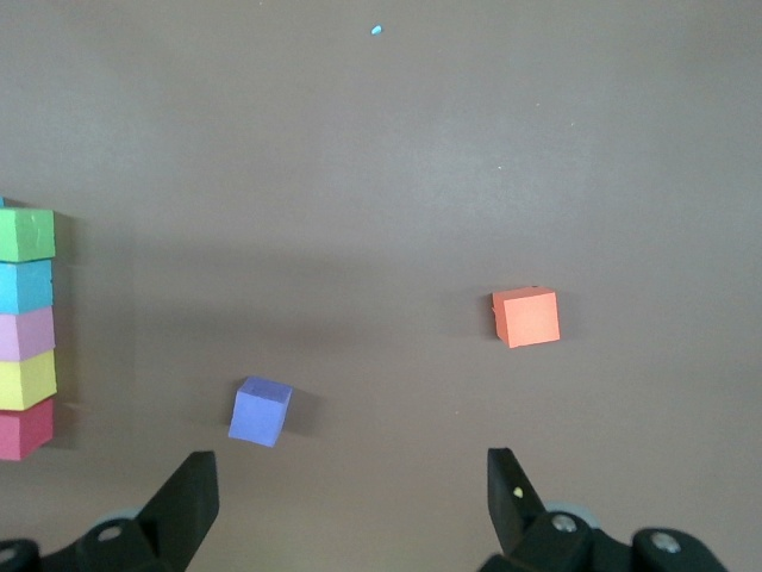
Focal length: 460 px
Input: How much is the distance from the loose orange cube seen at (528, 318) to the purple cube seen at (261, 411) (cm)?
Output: 34.3 centimetres
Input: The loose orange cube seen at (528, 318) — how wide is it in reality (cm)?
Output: 7.7 centimetres
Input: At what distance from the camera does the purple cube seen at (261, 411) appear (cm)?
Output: 56.8 centimetres
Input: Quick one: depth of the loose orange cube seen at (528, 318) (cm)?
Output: 54.4 centimetres
